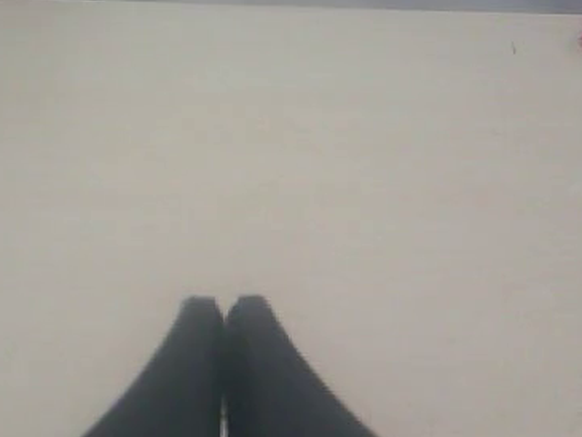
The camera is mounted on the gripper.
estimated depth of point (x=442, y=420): 33.3 cm
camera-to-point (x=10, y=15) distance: 61.2 cm
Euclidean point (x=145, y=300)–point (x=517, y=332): 17.3 cm
